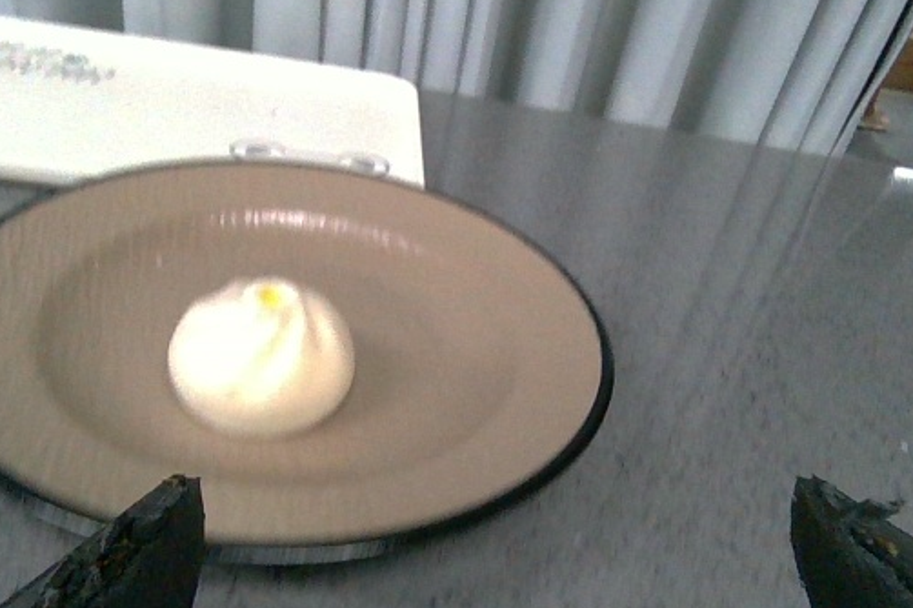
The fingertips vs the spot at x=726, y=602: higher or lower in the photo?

higher

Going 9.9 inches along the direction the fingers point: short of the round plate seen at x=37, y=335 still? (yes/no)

no

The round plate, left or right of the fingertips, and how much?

left by 5.1 inches

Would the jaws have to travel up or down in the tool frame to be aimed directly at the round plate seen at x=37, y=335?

down

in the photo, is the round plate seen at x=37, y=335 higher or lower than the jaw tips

higher

